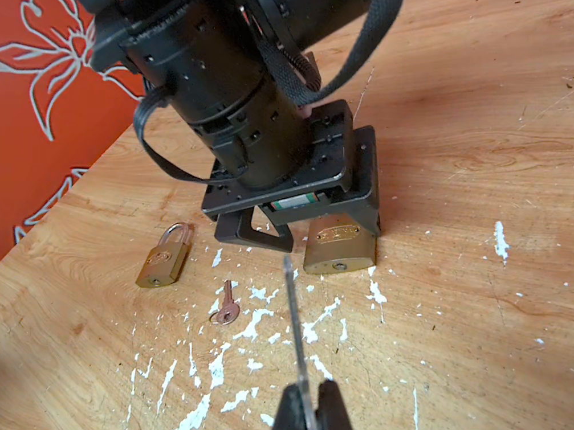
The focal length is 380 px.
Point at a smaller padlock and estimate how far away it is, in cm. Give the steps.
Position in the image: (166, 257)
Edge pixels: (153, 287), (183, 222)
Span in the image = √((183 − 153)² + (287 − 222)²) = 72 px
Actual span ≈ 7.7 cm
Distance from the camera = focal length × actual span ÷ span in the image = 380 × 7.7 ÷ 72 = 40.6 cm
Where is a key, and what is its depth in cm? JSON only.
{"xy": [223, 316], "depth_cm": 32.5}
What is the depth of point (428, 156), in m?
0.341
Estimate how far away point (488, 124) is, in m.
0.334
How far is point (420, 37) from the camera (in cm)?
48.4
